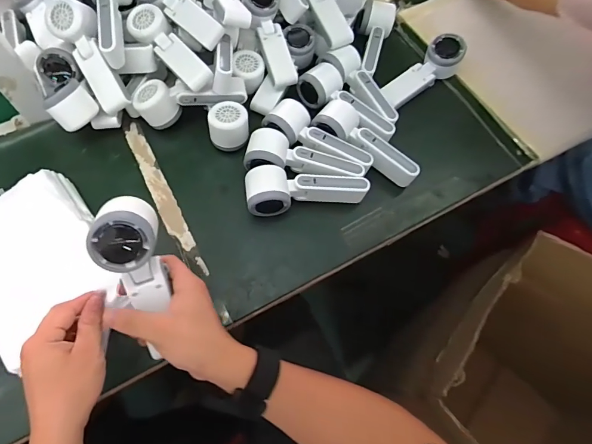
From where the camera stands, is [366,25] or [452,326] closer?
[366,25]

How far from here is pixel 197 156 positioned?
0.574 m

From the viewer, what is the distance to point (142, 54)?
0.531 meters

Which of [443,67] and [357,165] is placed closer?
[357,165]

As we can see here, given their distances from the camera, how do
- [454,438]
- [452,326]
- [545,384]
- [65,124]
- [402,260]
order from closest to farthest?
[65,124], [454,438], [452,326], [545,384], [402,260]

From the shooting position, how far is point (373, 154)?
566mm

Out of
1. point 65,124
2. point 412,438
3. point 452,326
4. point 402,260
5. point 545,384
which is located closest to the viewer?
point 412,438

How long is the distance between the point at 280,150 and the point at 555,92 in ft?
1.602

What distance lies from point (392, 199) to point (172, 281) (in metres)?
0.342

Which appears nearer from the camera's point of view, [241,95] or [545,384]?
[241,95]

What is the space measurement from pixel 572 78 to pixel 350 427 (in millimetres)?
643

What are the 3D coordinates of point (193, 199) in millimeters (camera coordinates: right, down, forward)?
(-149, -34, 541)

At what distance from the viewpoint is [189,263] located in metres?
0.505

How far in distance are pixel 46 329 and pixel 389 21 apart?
2.187 feet

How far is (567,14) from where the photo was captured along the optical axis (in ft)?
2.108

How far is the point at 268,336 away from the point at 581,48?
2.308ft

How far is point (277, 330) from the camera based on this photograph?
68.8 centimetres

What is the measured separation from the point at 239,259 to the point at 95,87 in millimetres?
323

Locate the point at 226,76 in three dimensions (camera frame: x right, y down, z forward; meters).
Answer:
(-0.097, -0.204, 0.512)

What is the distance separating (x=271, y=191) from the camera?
507mm

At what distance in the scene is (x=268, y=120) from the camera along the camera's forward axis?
55.5cm

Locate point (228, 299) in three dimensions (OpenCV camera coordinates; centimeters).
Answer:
(-8.8, 9.8, 49.7)

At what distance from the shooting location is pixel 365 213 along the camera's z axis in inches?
22.06
